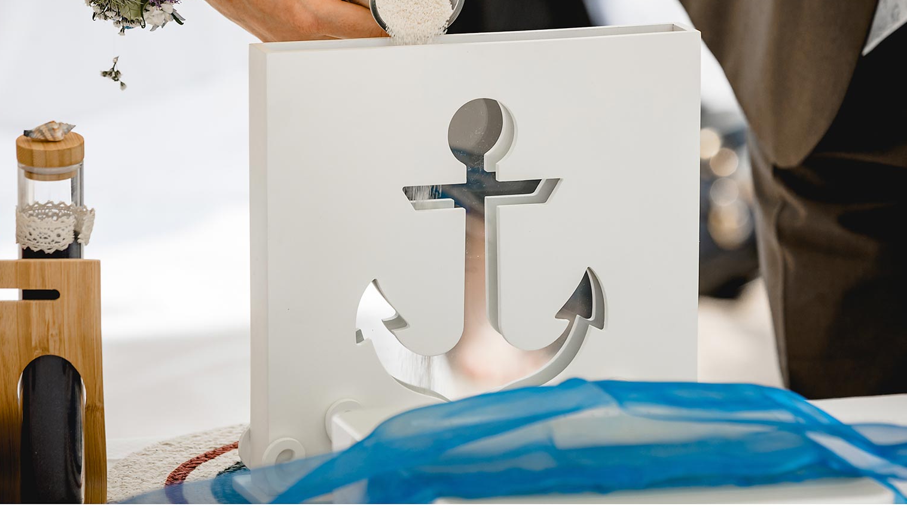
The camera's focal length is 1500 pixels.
Prompt: Judging by the image, how wide do you think the white wooden box with anchor cutout is? I need it in millimeters. No need to be exact.
Response: 232 millimetres

Prompt: Distance of the white wooden box with anchor cutout at column 417, row 249 relative to the glass vial of black sand at column 51, row 373? I need it in millimeters. No need to be exact.
Response: 188 millimetres

